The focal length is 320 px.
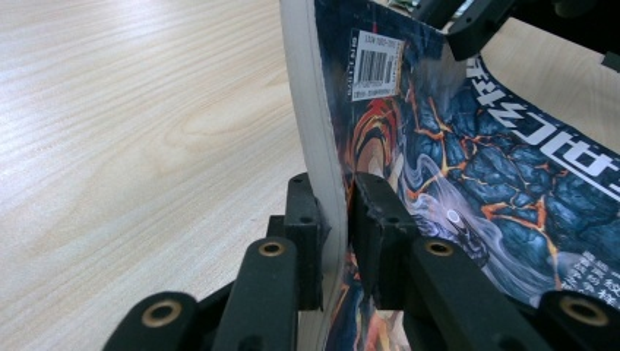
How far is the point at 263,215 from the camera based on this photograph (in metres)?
0.15

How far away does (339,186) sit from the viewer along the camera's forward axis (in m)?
0.09

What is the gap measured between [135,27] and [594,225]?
0.33 meters

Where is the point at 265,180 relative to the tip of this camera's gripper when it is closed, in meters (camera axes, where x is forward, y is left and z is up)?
(0.053, 0.033, 0.005)

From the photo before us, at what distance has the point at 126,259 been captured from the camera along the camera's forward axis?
0.13m

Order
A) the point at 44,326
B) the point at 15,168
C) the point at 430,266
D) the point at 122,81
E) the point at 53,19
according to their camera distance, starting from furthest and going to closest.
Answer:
the point at 53,19 → the point at 122,81 → the point at 15,168 → the point at 44,326 → the point at 430,266

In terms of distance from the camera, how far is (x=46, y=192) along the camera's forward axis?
5.55 inches

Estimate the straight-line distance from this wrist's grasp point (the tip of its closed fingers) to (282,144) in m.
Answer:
0.08

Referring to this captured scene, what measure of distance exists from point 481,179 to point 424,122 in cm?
4.8

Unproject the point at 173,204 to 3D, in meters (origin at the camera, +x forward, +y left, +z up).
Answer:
(0.149, 0.064, -0.013)

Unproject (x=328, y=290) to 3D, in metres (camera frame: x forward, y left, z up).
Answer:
(0.088, -0.005, -0.032)

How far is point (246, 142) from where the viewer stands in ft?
0.60

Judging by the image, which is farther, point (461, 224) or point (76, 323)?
point (461, 224)

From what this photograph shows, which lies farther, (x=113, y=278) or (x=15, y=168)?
(x=15, y=168)

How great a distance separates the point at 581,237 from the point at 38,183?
0.884 feet

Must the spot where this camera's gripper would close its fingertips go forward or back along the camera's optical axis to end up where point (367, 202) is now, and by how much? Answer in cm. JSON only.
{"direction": "back", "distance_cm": 3.0}

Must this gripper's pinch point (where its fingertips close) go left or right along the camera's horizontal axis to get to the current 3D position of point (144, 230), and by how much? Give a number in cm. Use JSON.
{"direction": "left", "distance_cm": 8.2}

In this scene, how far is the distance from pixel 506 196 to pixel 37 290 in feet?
0.74

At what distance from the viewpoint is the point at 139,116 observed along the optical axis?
0.593 feet

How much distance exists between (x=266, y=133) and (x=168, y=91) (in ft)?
0.23

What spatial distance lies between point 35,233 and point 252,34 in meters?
0.20

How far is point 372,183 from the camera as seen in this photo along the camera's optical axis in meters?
0.10

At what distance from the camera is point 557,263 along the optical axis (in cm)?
15.3

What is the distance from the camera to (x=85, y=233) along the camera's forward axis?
0.434 feet

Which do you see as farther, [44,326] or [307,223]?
[44,326]

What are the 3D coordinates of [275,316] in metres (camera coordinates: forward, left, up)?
(0.051, 0.006, -0.023)

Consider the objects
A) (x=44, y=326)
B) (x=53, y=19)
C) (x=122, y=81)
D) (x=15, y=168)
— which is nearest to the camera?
(x=44, y=326)
